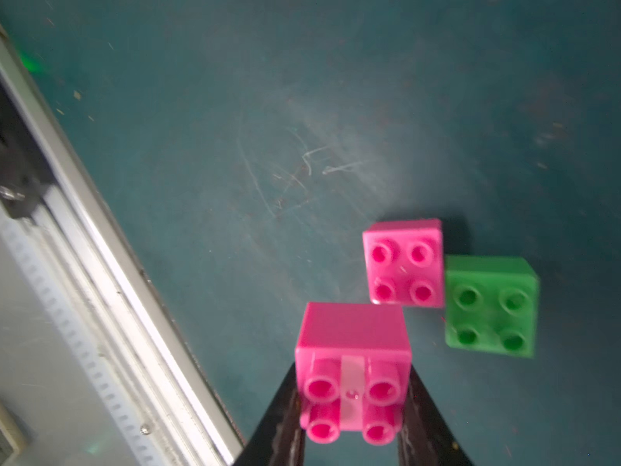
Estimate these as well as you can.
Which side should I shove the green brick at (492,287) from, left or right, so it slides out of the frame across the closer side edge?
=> Left.
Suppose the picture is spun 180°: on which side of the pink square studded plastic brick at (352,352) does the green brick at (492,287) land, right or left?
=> Left.
